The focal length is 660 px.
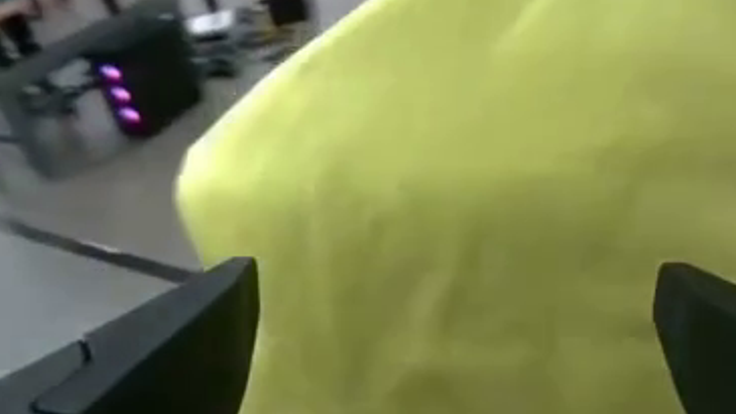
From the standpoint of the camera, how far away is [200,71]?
158.36 inches

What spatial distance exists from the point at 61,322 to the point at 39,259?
19.43 inches

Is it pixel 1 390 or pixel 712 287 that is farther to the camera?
pixel 712 287

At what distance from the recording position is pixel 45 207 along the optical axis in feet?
10.441

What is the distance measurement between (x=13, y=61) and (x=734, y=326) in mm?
3760

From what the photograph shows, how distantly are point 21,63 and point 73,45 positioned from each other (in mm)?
258

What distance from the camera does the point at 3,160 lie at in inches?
145.35

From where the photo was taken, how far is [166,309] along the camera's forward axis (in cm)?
8.7

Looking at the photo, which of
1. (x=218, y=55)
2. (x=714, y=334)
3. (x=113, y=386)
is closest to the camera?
(x=113, y=386)

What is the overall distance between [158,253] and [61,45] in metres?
1.378

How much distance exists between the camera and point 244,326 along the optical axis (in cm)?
10.2

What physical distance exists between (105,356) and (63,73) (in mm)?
3847

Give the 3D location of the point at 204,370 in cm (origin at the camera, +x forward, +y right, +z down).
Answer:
(8.6, -2.1, 2.1)

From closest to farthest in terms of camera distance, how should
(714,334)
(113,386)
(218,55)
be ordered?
(113,386) < (714,334) < (218,55)

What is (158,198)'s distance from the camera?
304.8 cm

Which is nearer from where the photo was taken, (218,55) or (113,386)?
(113,386)

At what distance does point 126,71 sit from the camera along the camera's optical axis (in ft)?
11.099

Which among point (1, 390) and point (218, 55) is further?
point (218, 55)

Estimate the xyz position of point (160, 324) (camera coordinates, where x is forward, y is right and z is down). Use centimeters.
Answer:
(8.3, -2.6, 1.4)

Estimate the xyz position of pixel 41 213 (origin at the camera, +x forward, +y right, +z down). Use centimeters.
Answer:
(313.5, -152.8, 2.6)

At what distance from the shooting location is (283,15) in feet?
14.783

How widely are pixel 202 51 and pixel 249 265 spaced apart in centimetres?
438.6

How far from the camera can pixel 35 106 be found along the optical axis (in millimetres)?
3511
